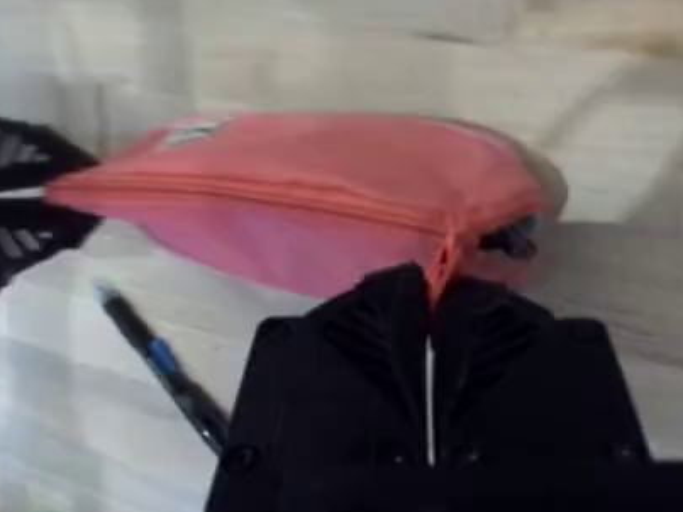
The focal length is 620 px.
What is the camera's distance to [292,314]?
0.362 metres

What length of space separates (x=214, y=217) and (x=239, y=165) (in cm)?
2.8

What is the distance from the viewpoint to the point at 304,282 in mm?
291

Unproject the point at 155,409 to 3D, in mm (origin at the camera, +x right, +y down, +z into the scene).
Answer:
(-118, 99, 423)

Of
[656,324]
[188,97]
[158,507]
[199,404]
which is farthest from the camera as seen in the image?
[158,507]

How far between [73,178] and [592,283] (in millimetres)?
239

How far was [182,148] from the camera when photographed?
0.284m

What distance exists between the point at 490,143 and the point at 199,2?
190 millimetres

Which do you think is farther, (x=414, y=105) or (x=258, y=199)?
(x=414, y=105)

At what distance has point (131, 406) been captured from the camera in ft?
1.416

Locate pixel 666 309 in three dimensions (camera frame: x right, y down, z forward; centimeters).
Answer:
(14.9, 2.5, 26.9)

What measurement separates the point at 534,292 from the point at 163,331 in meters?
0.234

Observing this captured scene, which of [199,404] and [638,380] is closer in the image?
[638,380]

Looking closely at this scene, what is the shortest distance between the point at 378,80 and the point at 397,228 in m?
0.116

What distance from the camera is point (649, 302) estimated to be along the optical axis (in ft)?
0.894

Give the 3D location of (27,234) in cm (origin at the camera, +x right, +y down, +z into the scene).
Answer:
(-13.6, -1.0, 29.3)

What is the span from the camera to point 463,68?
0.957 feet

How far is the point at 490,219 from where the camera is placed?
0.705ft

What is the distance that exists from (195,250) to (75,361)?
191 mm

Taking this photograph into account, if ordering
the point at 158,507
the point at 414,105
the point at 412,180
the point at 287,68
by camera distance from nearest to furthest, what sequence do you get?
the point at 412,180
the point at 414,105
the point at 287,68
the point at 158,507

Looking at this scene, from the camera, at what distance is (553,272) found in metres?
0.290

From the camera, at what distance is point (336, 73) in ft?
1.056
